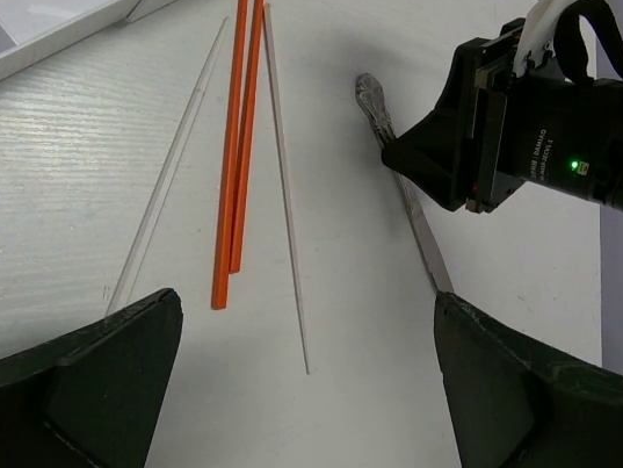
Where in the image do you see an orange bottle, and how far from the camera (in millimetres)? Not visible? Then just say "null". null
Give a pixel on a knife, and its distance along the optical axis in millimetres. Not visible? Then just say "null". (424, 238), 375 millimetres
